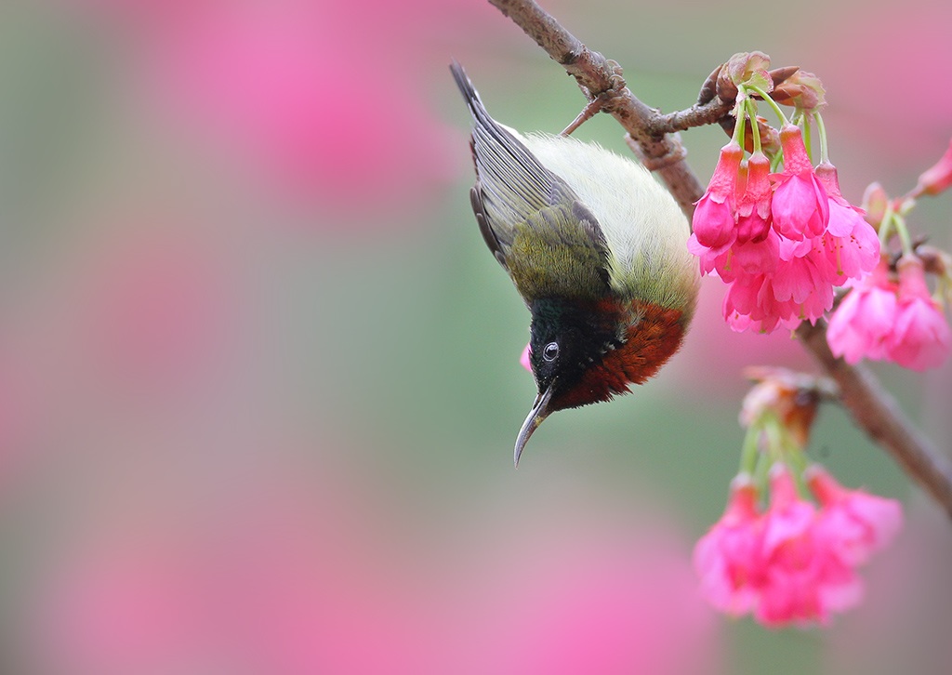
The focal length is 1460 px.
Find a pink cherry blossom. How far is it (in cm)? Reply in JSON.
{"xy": [799, 561], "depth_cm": 30.4}
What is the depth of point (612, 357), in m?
0.301
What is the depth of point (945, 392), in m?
0.398
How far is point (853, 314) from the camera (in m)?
0.270
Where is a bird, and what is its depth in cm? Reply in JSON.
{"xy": [582, 258], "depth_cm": 31.7}
